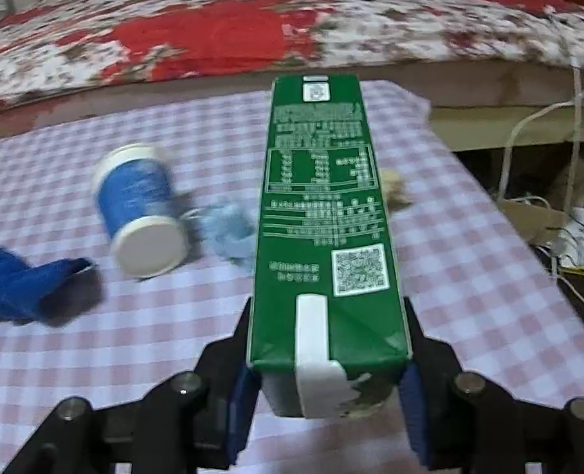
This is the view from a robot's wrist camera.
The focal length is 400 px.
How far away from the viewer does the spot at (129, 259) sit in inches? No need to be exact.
10
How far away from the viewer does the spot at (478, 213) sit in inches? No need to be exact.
12
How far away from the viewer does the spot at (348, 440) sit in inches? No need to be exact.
7
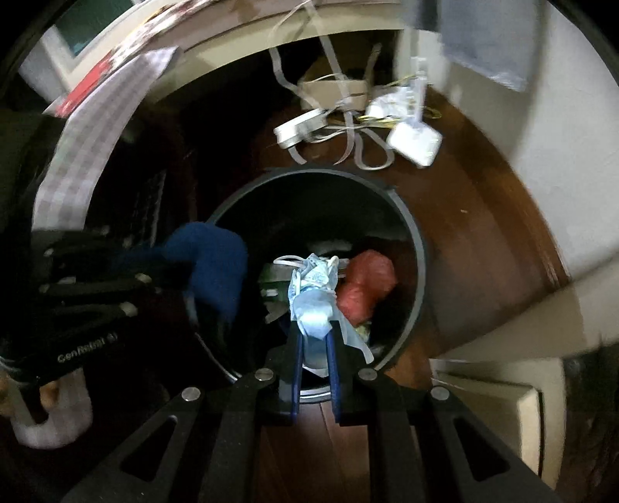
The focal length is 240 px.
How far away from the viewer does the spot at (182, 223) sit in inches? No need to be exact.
18
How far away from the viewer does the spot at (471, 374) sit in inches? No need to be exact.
8
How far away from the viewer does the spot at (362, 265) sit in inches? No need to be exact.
11
